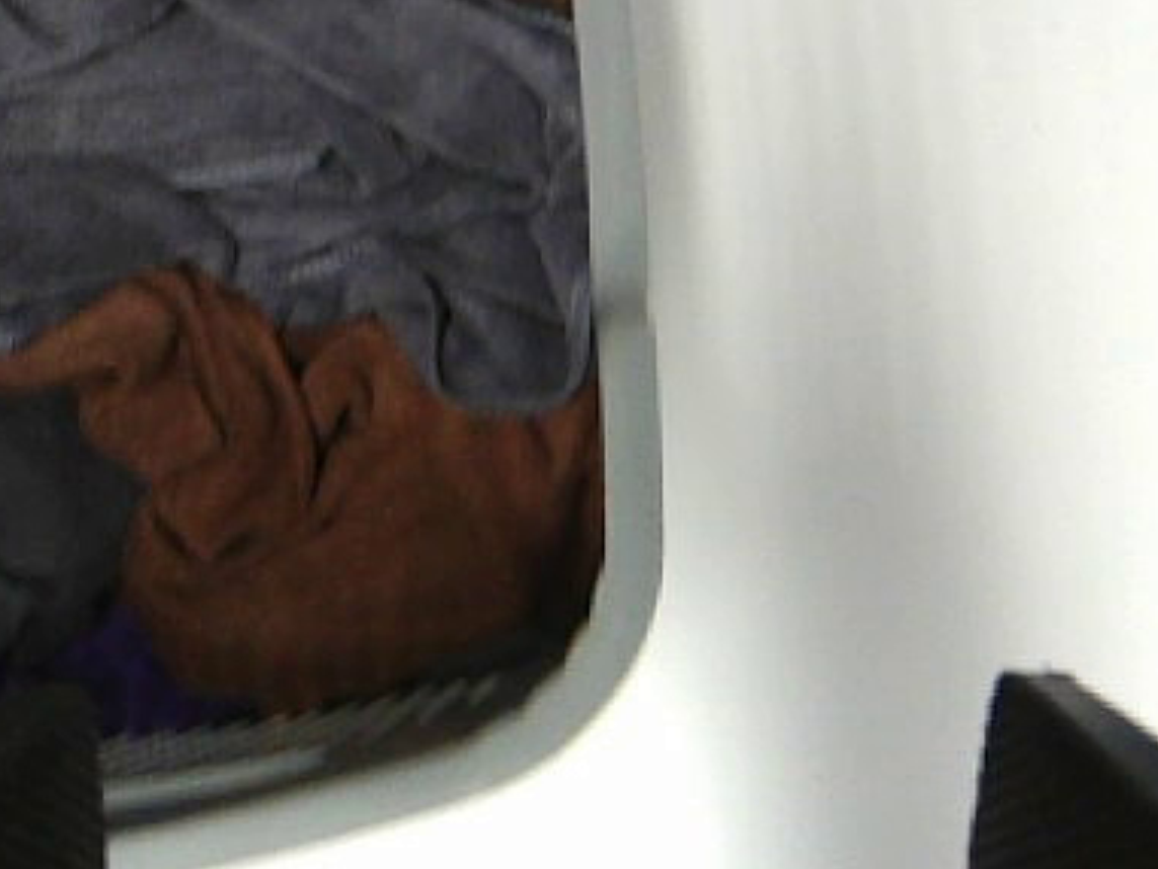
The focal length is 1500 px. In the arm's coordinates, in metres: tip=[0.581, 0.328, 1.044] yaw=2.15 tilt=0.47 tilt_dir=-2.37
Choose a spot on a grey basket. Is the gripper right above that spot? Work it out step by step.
Grey basket: at (618, 493)
Going straight down, the gripper lands at: (593, 665)
Offset right in the image ≈ 0.004 m
Offset up in the image ≈ 0.027 m
Image right, in the arm's axes = (cos(yaw), sin(yaw)) = (cos(2.15), sin(2.15)) = (-0.547, 0.837)
Image up, in the arm's axes = (-sin(yaw), cos(yaw)) = (-0.837, -0.547)
Move = offset right × image right + offset up × image up = 0.004 × (-0.547, 0.837) + 0.027 × (-0.837, -0.547) = (-0.025, -0.011) m
New position = tip + move = (0.581, 0.328) + (-0.025, -0.011) = (0.556, 0.317) m
Distance to move = √((-0.025)² + (-0.011)²) = 0.027 m
Lined up (within 0.02 m)? 0.027 ≥ 0.02, so no
